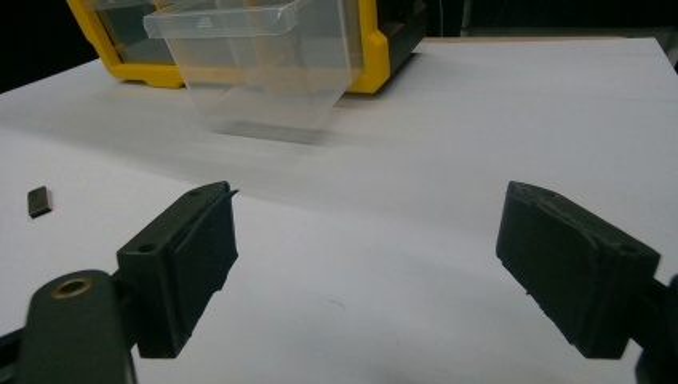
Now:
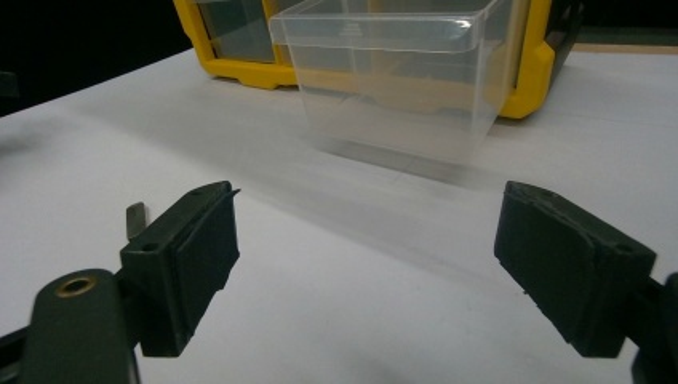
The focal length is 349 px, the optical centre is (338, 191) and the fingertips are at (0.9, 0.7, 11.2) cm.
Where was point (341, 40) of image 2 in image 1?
[199, 31]
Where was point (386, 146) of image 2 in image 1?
[259, 119]
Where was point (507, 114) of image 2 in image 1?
[361, 90]
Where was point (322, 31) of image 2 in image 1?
[184, 25]
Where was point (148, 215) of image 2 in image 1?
[52, 198]
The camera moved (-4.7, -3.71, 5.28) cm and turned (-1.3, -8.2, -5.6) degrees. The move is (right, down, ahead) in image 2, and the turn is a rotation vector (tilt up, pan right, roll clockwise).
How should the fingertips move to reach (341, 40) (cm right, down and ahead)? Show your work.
In image 1: (199, 31)
Lens distortion: small
Without the rotation = (199, 31) rotated by (1.3, 8.2, 5.6) degrees = (269, 18)
Disparity in x = 269 - 341 = -72 px
Pixels from centre = 269 - 338 = -69 px
Depth = (focal length · move right - pixels from centre · move ahead) / disparity = (349 · (-4.7) - (-69) · 5.28) / (-72) = (-1640.3 - (-364.32)) / (-72) = -1275.98 / (-72) = 17.7 cm
Right of the camera = (x - centre x) · depth / focal length = (341 - 338) · 17.7 / 349 = 0.2 cm
Down from the camera = (y - centre y) · depth / focal length = (40 - 191) · 17.7 / 349 = -7.7 cm
From the fingertips = (right, down, depth) - fingertips = (0.2, -7.7, 17.7) - (0.9, 0.7, 11.2) = (-0.7, -8.4, 6.5) cm
Is that point where the fingertips would close? no
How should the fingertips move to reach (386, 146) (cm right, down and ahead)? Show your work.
In image 1: (259, 119)
Lens distortion: small
Without the rotation = (259, 119) rotated by (1.3, 8.2, 5.6) degrees = (317, 107)
Disparity in x = 317 - 386 = -69 px
Pixels from centre = 317 - 338 = -21 px
Depth = (focal length · move right - pixels from centre · move ahead) / disparity = (349 · (-4.7) - (-21) · 5.28) / (-69) = (-1640.3 - (-110.88)) / (-69) = -1529.42 / (-69) = 22.2 cm
Right of the camera = (x - centre x) · depth / focal length = (386 - 338) · 22.2 / 349 = 3.1 cm
Down from the camera = (y - centre y) · depth / focal length = (146 - 191) · 22.2 / 349 = -2.9 cm
From the fingertips = (right, down, depth) - fingertips = (3.1, -2.9, 22.2) - (0.9, 0.7, 11.2) = (2.2, -3.6, 11.0) cm
Is that point where the fingertips would close? no
